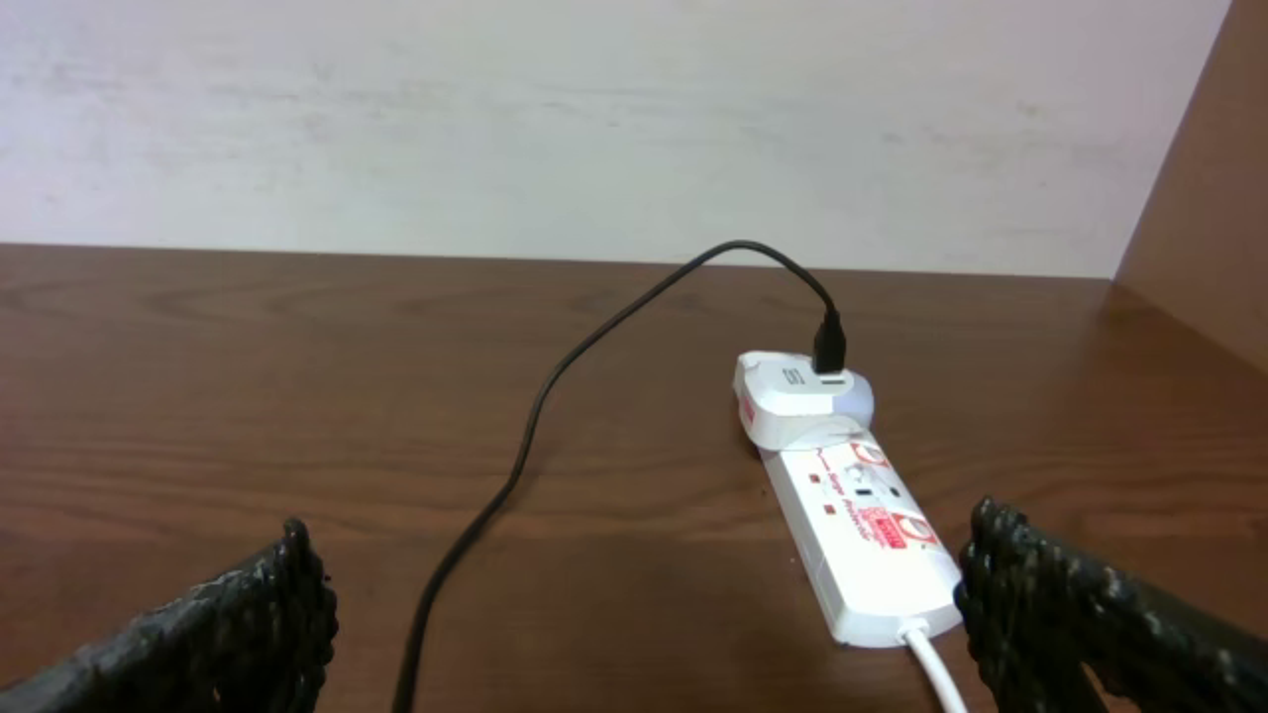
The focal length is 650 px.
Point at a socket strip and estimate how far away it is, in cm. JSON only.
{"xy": [852, 511], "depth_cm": 30.4}
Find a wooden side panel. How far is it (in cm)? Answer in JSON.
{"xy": [1209, 179], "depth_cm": 55.8}
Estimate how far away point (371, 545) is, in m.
0.307
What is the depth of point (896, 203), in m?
0.608
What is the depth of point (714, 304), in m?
0.551
